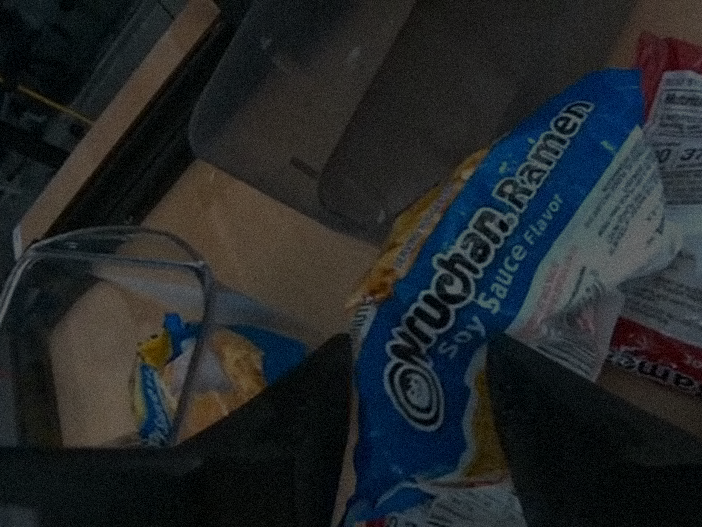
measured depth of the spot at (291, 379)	80 mm
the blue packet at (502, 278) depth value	106 mm
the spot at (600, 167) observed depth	124 mm
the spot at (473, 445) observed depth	96 mm
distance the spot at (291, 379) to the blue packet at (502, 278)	54 mm
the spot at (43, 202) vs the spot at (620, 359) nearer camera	The spot at (620, 359)
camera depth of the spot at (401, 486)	91 mm
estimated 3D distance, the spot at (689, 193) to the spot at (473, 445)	113 mm
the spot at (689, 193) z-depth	145 mm
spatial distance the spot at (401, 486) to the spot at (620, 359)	109 mm
